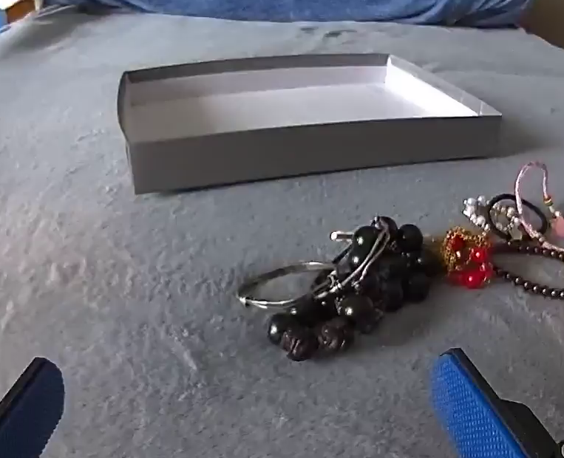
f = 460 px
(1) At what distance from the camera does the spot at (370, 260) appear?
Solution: 7.3 inches
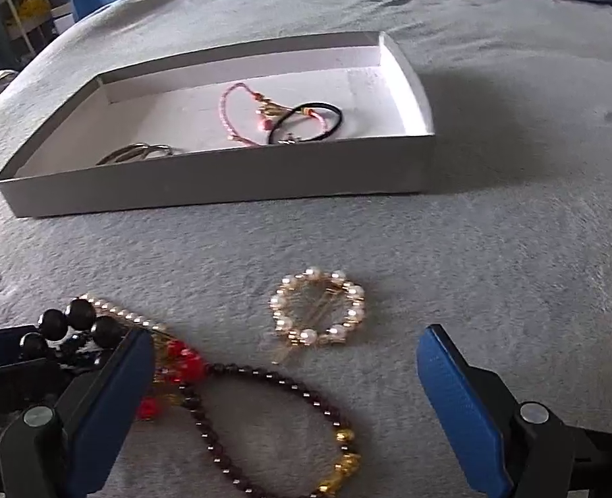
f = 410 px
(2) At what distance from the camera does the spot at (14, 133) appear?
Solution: 14.3 inches
